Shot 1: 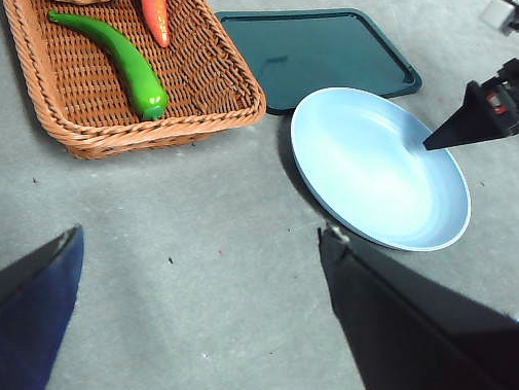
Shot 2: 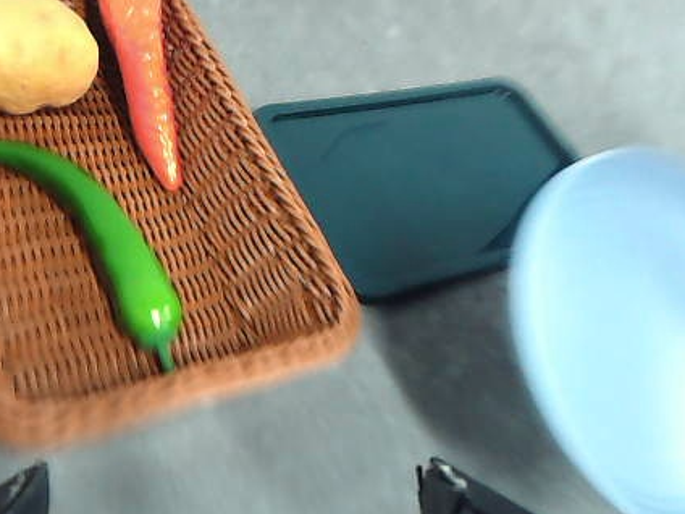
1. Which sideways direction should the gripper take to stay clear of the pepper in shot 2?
right
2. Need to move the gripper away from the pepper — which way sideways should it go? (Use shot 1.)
right
